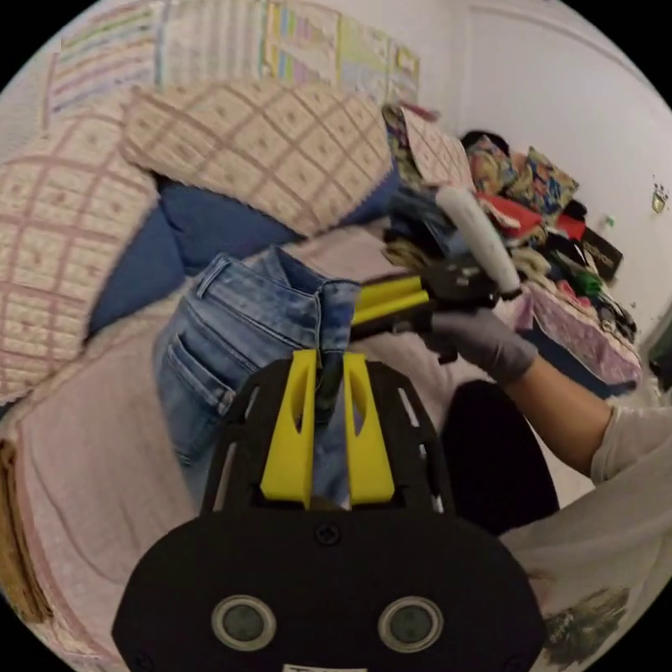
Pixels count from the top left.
pixel 387,433 observed depth: 76 mm
pixel 126,306–pixel 283,495 distance: 824 mm
more distant of pixel 126,306 / pixel 283,495: pixel 126,306
depth of pixel 231,532: 42 mm
pixel 313,236 depth value: 971 mm
d(pixel 406,201, pixel 387,433): 1059 mm
lens-to-pixel 335,163 distance: 876 mm
